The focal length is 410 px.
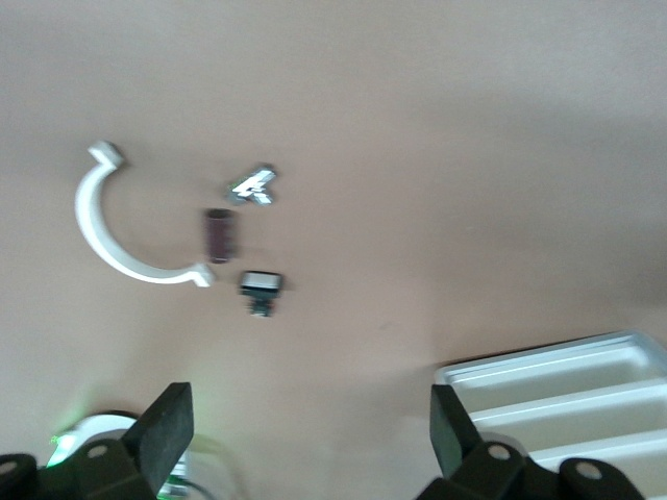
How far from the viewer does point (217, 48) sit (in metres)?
0.398

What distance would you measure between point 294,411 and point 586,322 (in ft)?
1.480

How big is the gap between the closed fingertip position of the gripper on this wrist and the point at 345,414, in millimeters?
517

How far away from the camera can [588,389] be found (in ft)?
1.763

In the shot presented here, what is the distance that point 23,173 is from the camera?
462 millimetres

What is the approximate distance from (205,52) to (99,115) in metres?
0.137

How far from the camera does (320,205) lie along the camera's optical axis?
1.559ft

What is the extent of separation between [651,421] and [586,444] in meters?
0.085

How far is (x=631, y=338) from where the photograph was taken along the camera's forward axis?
0.553 m

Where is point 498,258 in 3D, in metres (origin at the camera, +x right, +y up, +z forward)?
(0.204, -0.006, 0.508)

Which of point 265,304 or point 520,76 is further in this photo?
point 265,304

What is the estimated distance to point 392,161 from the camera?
1.476 ft

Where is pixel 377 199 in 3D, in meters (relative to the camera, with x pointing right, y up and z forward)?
(0.048, 0.064, 0.471)

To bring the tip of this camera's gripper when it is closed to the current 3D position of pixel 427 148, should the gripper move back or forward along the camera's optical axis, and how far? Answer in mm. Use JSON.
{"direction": "forward", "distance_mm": 278}

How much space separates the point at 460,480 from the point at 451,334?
493 mm

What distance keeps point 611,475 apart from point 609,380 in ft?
1.807

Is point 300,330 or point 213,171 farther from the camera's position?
point 300,330

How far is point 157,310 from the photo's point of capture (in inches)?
21.70

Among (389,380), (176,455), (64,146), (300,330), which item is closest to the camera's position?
(176,455)

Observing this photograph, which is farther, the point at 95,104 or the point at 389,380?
the point at 389,380

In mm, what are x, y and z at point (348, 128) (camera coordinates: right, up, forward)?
(13, 135, 433)

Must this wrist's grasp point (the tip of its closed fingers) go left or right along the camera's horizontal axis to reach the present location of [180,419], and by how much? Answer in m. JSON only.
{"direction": "left", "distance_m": 0.045}

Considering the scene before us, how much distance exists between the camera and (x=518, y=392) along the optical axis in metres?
0.548

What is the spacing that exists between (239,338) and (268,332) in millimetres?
44

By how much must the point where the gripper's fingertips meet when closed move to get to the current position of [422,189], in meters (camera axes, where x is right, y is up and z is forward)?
(0.109, 0.137, 0.300)

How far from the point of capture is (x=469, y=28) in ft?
1.269

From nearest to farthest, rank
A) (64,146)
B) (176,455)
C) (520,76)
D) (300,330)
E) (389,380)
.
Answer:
(176,455) < (520,76) < (64,146) < (300,330) < (389,380)
